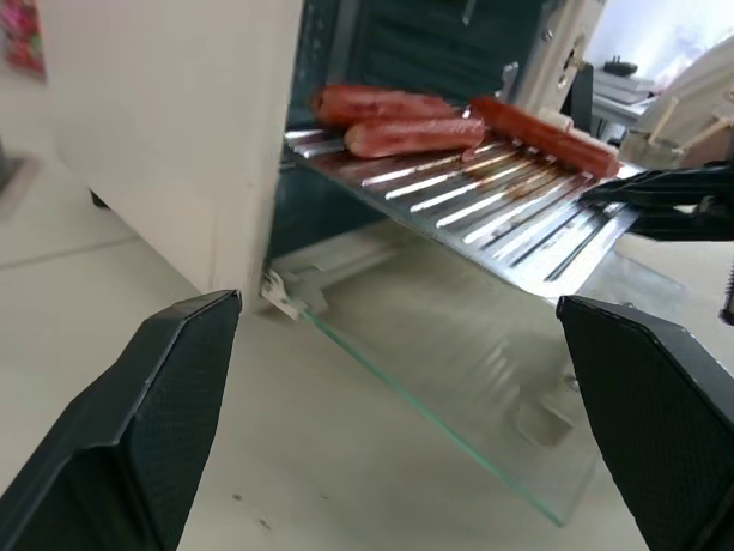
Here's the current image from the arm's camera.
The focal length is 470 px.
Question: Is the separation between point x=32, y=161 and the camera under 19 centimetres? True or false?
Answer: False

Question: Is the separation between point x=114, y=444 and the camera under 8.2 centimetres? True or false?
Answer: True

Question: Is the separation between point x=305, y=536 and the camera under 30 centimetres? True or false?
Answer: True

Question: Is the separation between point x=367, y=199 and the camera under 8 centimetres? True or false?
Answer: False

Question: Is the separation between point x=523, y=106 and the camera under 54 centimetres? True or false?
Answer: True

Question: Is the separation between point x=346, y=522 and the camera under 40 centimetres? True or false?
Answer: True

